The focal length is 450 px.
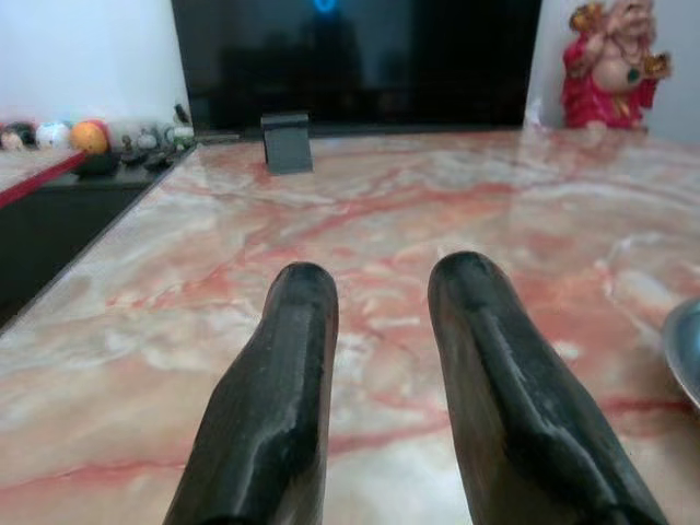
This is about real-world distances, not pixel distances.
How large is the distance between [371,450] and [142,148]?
1466 mm

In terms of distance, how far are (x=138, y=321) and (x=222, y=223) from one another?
0.606 ft

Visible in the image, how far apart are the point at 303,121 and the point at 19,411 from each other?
511 millimetres

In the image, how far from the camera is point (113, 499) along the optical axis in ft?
0.656

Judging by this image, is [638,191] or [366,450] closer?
[366,450]

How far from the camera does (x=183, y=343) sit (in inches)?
11.70

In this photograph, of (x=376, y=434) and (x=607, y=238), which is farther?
(x=607, y=238)

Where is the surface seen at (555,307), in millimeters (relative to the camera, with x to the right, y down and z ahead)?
(147, 31, 323)

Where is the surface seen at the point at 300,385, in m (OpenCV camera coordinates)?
(-0.008, 0.017, 0.063)

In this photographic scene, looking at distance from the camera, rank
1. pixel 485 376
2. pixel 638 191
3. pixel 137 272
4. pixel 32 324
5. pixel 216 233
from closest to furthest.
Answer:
pixel 485 376 < pixel 32 324 < pixel 137 272 < pixel 216 233 < pixel 638 191

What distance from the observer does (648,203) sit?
511 mm

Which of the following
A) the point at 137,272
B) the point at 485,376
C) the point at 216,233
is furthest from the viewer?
the point at 216,233

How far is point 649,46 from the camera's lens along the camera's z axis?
1.319 m

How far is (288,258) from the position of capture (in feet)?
1.320

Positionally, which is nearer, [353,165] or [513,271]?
[513,271]

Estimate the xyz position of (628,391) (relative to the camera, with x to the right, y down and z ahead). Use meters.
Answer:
(0.155, 0.071, 0.249)

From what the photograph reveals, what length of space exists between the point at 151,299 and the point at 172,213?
0.200 m

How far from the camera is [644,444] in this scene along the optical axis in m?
0.218

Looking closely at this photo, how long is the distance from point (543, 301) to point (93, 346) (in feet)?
1.056

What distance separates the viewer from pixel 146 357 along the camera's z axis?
28.6cm

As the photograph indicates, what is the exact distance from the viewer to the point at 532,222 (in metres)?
0.465

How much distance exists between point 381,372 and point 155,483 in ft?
0.428

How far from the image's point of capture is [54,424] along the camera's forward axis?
238 mm
